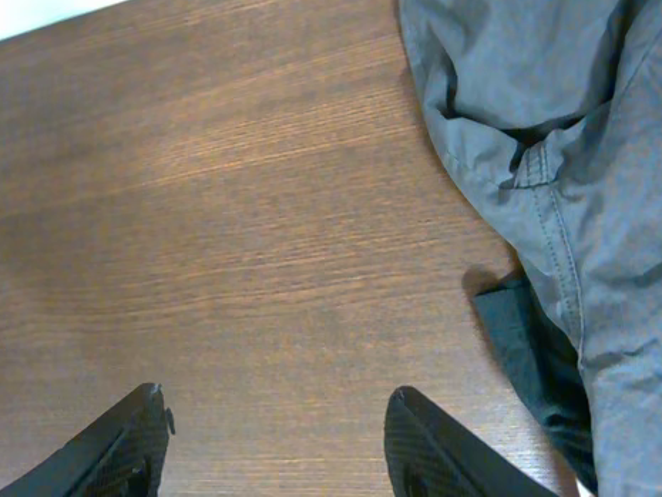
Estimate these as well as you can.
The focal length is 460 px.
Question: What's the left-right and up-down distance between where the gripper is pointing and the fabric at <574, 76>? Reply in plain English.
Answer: Go 6.3 inches right and 1.9 inches up.

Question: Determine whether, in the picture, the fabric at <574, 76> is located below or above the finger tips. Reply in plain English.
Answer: The fabric at <574, 76> appears above the finger tips in the picture.

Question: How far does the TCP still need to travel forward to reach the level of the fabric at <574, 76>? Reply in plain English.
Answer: About 7.4 inches.

